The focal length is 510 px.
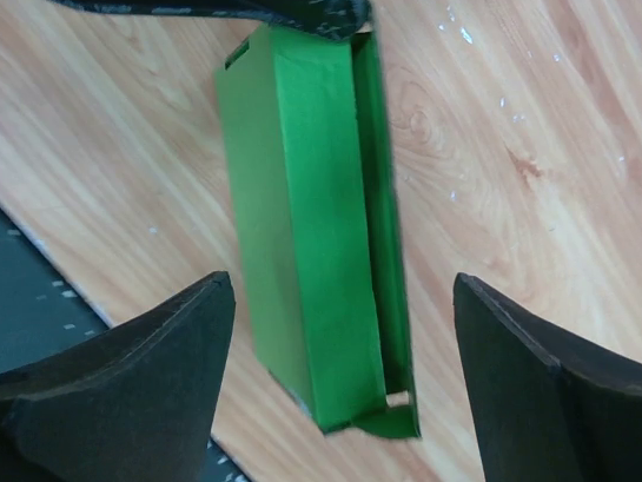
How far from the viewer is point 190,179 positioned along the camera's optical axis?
0.219 metres

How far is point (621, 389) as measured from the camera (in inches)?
2.45

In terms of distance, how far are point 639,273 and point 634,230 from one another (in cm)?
2.6

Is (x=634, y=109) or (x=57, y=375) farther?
(x=634, y=109)

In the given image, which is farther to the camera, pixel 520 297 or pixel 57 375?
pixel 520 297

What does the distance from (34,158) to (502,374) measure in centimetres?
19.1

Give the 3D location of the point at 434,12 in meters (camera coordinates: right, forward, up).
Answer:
(0.054, 0.235, 0.109)

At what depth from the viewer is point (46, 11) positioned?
0.198 meters

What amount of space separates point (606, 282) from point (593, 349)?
0.223 metres

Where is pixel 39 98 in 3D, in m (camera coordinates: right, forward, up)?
(-0.110, 0.201, 0.056)

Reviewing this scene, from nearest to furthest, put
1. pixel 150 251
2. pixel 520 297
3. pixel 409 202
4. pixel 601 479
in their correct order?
pixel 601 479, pixel 150 251, pixel 409 202, pixel 520 297

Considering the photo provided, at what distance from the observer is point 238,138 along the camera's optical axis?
0.193 meters

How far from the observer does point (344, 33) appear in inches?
5.25

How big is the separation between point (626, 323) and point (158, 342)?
0.935 ft

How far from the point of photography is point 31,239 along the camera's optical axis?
207mm

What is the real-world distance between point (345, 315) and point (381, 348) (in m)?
0.018

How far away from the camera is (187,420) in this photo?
106mm

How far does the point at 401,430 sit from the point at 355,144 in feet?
0.282

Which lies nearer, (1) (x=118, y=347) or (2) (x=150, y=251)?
(1) (x=118, y=347)

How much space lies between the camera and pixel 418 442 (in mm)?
262

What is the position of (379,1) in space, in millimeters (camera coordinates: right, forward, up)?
(27, 228, 110)

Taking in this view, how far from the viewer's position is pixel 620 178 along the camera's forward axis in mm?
273

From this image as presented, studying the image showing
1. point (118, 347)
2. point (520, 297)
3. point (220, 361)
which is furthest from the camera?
point (520, 297)
